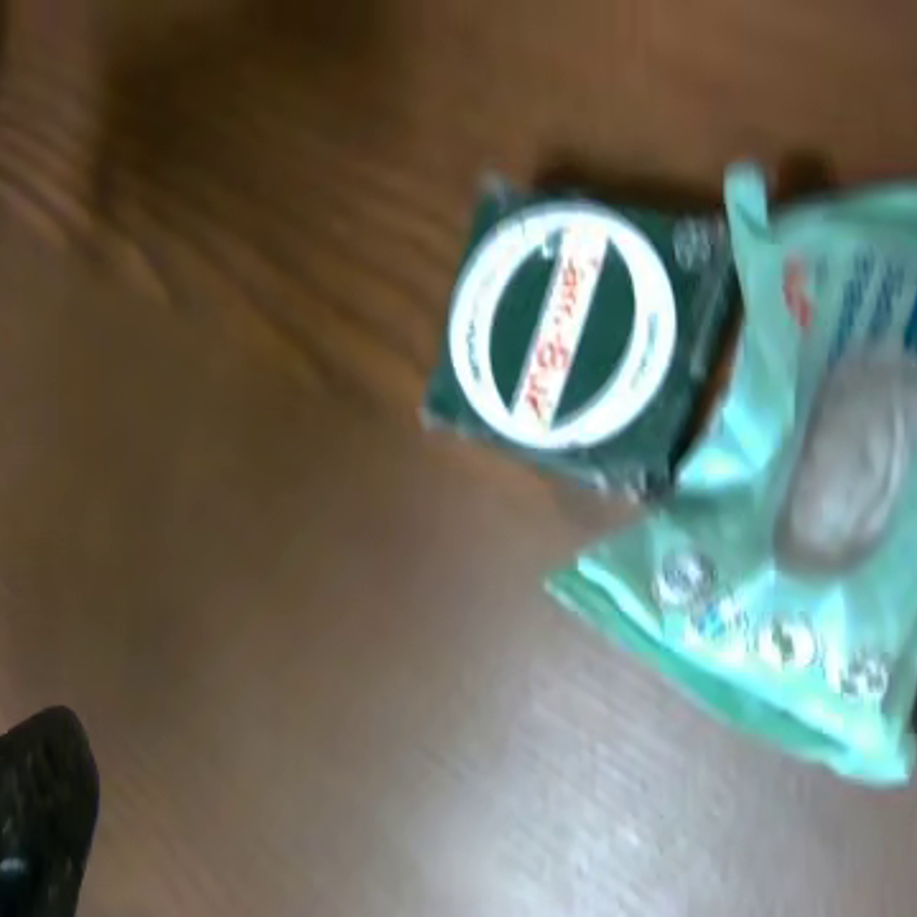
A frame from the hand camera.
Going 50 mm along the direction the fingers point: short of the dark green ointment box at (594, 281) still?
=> yes
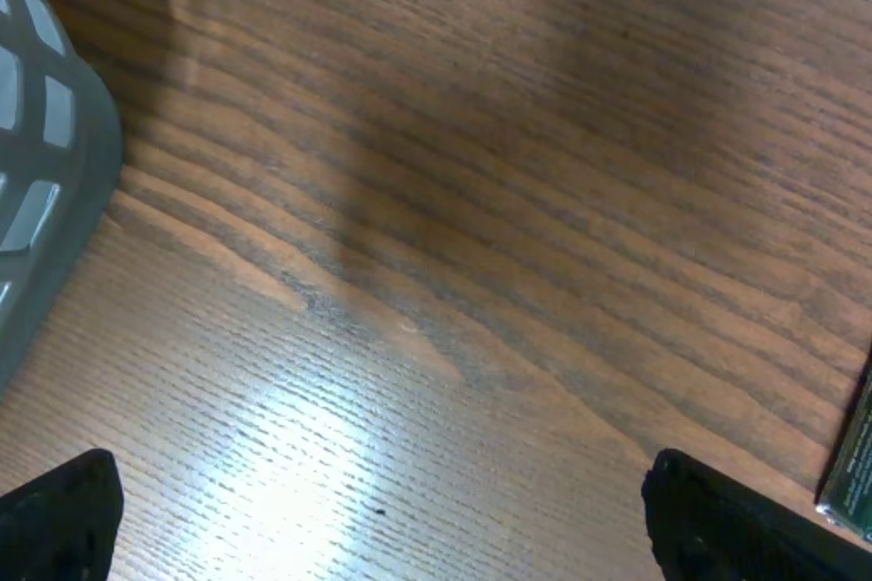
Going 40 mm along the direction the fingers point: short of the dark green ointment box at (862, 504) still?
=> yes
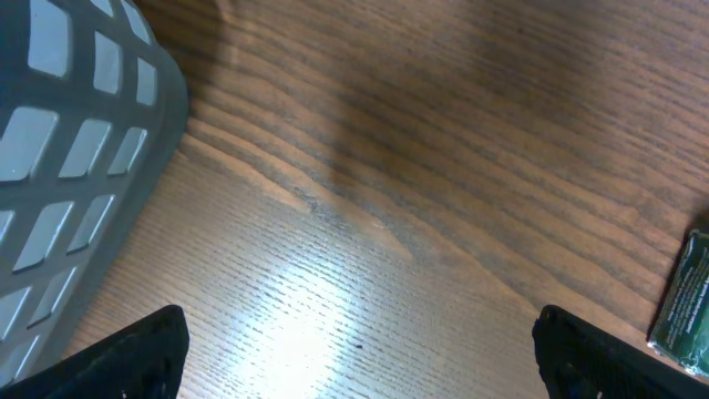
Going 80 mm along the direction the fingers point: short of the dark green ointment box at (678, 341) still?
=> no
